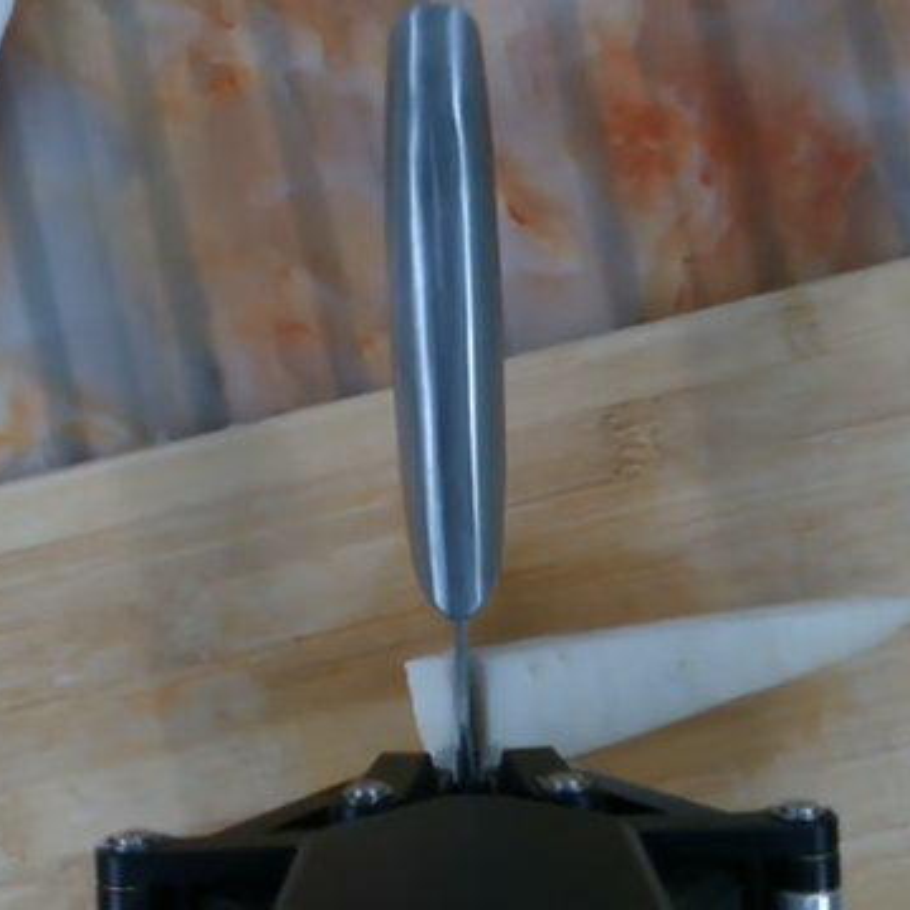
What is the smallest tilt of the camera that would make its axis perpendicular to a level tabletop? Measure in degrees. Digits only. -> 5
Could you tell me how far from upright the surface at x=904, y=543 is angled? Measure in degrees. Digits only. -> 89
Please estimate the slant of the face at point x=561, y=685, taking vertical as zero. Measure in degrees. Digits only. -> 68
